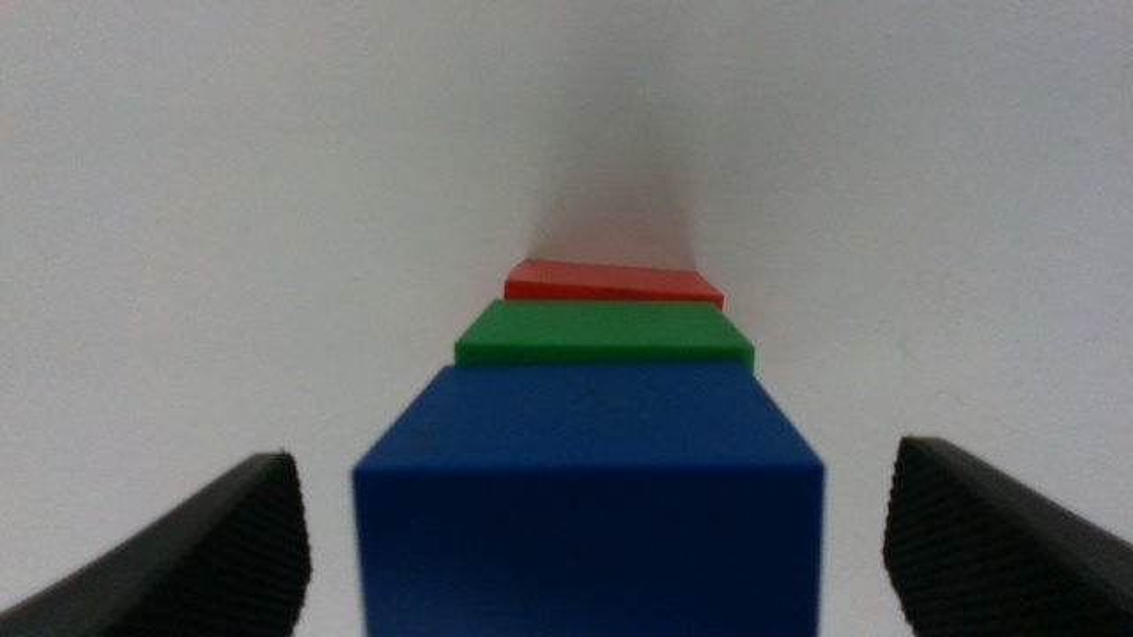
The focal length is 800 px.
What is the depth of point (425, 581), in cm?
10.2
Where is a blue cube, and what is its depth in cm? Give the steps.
Position in the image: (588, 496)
Endpoints: (356, 499), (822, 499)
Apparent span = 822 - 356 = 466 px
Real span ≈ 6.0 cm
Distance = focal length * real span / apparent span = 800 * 6.0 / 466 = 10.3 cm
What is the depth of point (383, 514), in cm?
10.1
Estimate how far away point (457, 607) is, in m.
0.103
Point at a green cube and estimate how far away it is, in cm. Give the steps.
Position in the image: (524, 330)
Endpoints: (468, 330), (742, 335)
Apparent span = sqrt((742 - 468)^2 + (335 - 330)^2) = 274 px
Real span ≈ 5.5 cm
Distance = focal length * real span / apparent span = 800 * 5.5 / 274 = 16.1 cm
